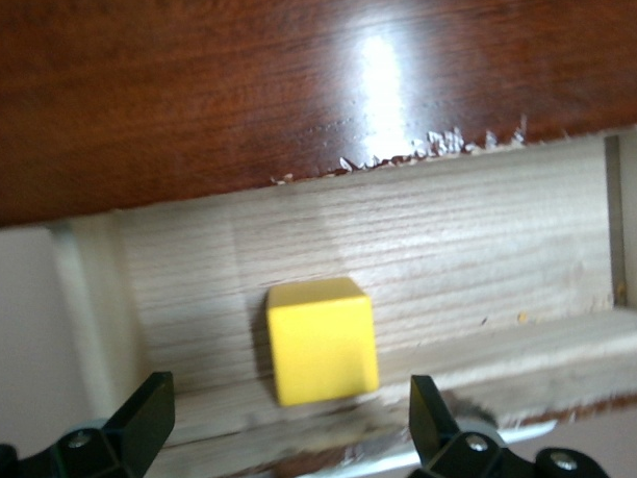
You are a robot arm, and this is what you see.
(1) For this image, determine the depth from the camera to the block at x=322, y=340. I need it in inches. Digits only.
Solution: 7.5
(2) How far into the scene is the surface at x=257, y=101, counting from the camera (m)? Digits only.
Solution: 0.141
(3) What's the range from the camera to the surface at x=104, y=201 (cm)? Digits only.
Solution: 13.9
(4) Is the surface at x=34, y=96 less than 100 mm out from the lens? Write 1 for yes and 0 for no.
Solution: 0
